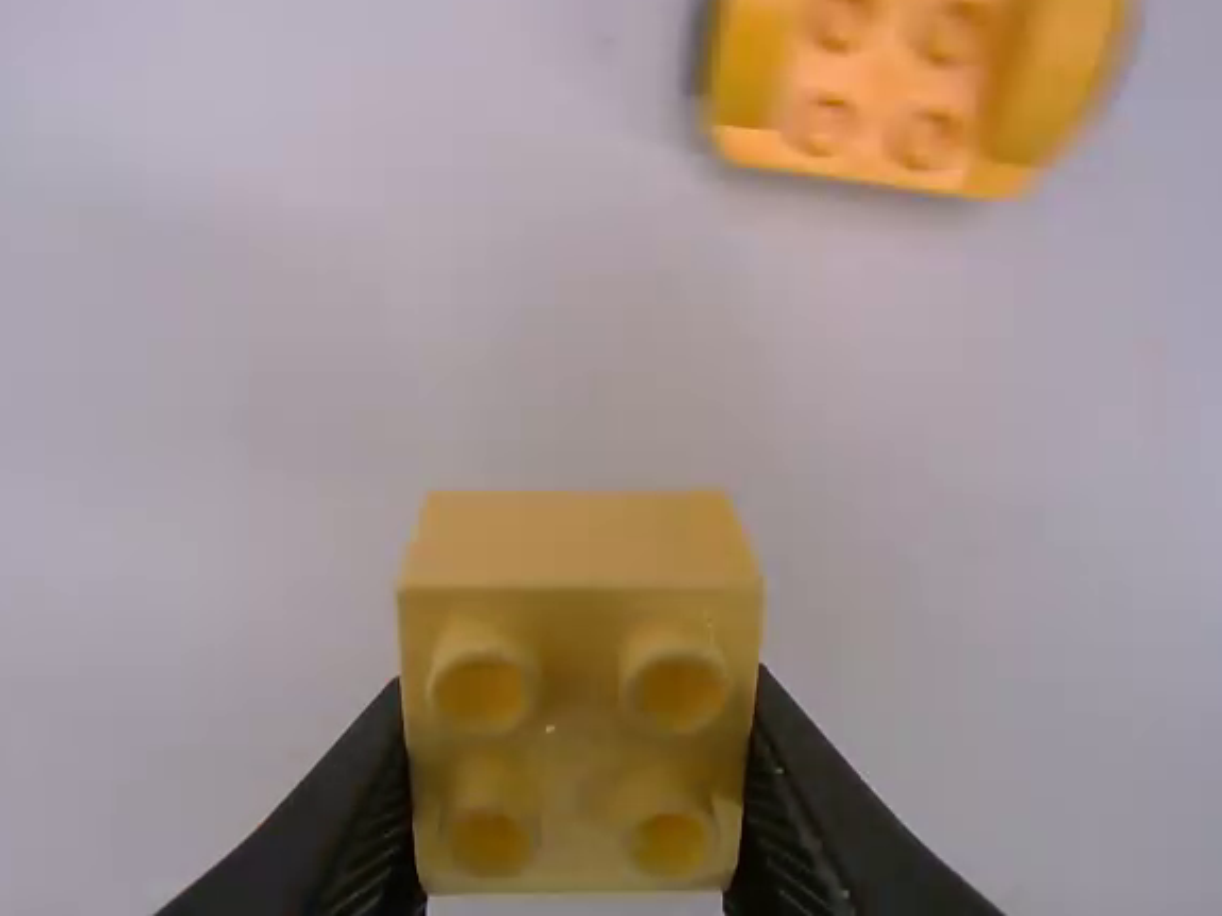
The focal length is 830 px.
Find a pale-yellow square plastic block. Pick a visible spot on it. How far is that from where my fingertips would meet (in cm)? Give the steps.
Where the fingertips would meet: pixel (577, 715), depth ~ 9.5 cm
Pale-yellow square plastic block: pixel (581, 630), depth ~ 7.7 cm
Forward = object depth - fingertip depth = 7.7 - 9.5 = -1.8 cm
Right of the fingertips ~ 0.0 cm
Down from the fingertips ~ -1.5 cm
Straight-line distance = sqrt(forward**2 + right**2 + down**2) = sqrt((-1.8)**2 + 0.0**2 + (-1.5)**2) = 2.3 cm
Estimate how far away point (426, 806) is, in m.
0.079
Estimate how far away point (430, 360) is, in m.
0.167
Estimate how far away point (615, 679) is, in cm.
7.7
